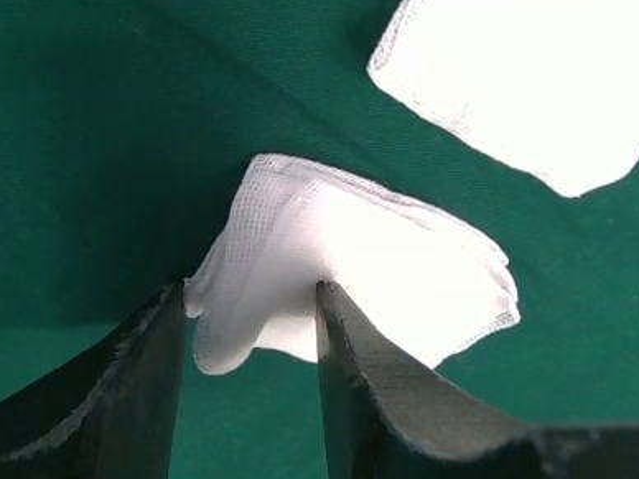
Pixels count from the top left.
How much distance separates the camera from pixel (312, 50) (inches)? ~4.7 in
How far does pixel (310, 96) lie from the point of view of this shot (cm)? ~12.5 cm
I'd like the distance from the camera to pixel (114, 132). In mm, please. ~120 mm
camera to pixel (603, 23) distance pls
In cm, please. ~12.5 cm
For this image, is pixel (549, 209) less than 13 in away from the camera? Yes
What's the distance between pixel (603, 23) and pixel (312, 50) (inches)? ~2.3 in
